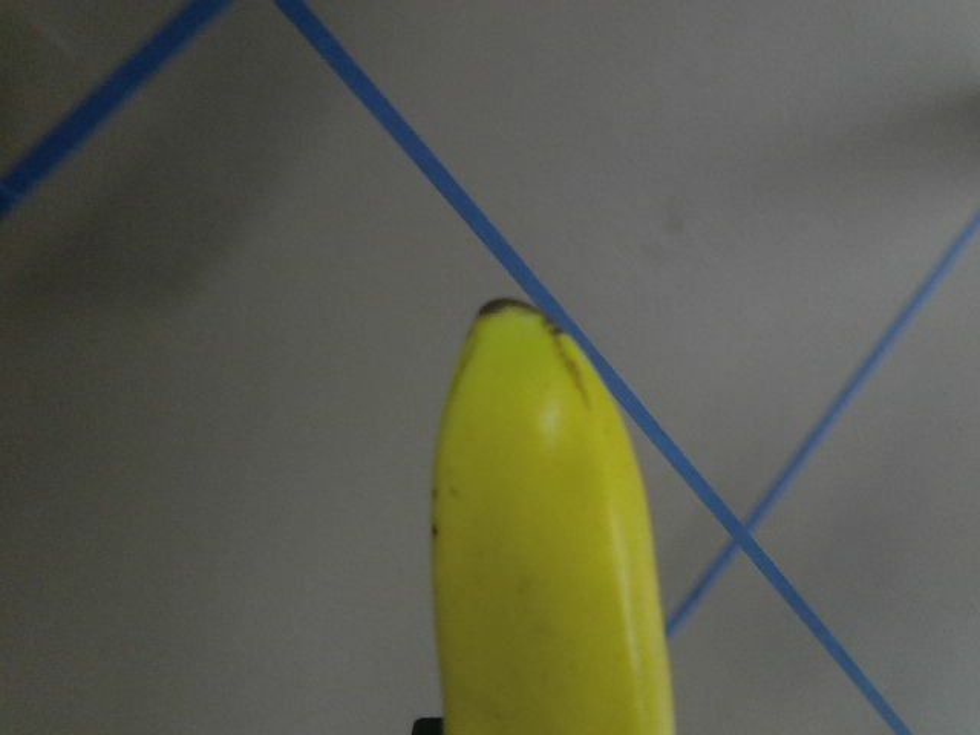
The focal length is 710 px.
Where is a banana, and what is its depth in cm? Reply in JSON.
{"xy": [548, 620], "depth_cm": 14.4}
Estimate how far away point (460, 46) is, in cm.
34.0
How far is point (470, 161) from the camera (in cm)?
35.3
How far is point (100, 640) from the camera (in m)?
0.321
